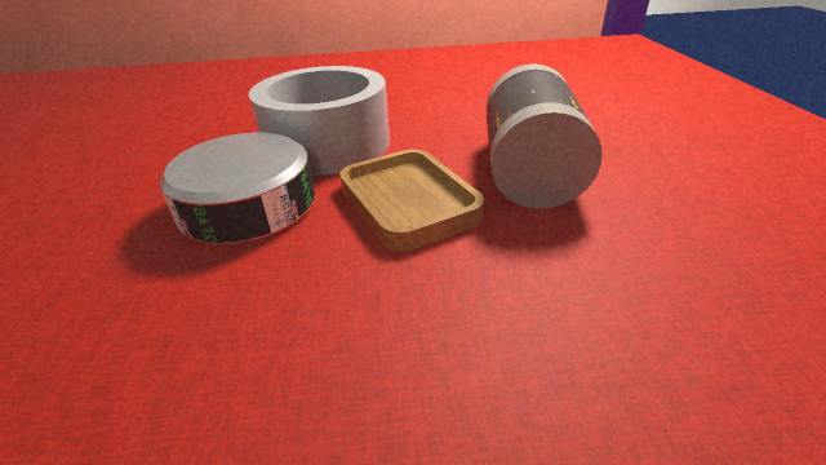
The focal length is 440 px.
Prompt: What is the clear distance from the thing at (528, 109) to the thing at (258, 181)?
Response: 0.110 m

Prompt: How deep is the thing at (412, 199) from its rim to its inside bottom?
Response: 0.008 m

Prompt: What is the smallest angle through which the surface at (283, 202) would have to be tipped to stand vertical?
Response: 0°

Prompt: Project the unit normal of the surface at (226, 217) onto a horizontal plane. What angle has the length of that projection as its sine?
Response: 90°

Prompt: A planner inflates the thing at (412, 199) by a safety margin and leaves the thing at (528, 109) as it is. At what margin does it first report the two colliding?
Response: 0.010 m

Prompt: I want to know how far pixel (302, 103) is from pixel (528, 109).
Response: 0.202 m

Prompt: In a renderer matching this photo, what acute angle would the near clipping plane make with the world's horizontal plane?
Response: 53°

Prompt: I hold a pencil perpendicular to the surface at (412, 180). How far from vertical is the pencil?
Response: 0°

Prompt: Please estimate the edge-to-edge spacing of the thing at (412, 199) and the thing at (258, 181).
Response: 0.018 m

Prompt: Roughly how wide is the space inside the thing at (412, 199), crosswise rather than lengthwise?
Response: 0.056 m

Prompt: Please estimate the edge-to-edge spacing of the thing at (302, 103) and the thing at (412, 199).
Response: 0.015 m

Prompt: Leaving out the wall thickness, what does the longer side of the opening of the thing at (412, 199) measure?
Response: 0.079 m

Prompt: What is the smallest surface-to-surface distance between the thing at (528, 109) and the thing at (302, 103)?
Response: 0.074 m

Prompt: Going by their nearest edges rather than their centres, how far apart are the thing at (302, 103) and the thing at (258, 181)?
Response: 0.005 m

